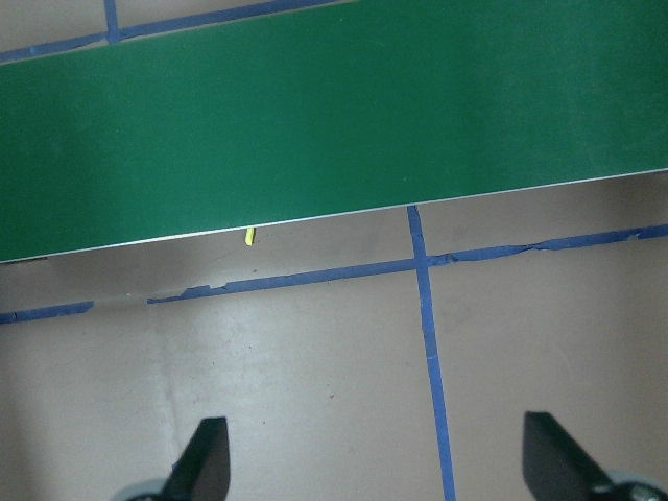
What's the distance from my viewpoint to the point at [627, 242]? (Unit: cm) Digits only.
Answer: 41.2
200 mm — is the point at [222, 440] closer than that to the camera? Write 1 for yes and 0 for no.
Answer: 1
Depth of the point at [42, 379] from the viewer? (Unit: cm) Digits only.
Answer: 45.7
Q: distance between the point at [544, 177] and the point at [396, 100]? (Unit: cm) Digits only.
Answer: 11.9
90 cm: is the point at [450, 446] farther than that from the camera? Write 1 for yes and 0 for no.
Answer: 0
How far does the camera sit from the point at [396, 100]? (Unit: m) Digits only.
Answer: 0.349
